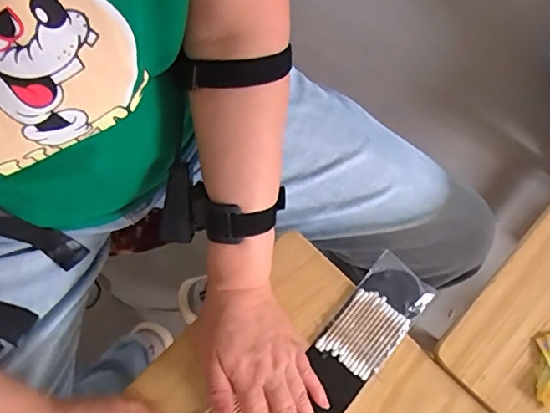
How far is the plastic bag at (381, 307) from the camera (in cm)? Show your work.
Opposite edges: (412, 271), (340, 363)
Actual size ≈ 11.2 cm
Apparent size = √((412 − 340)² + (363 − 271)²) = 117 px
Focal length ≈ 520 px
Depth = focal length × actual size ÷ apparent size = 520 × 11.2 ÷ 117 = 49.8 cm
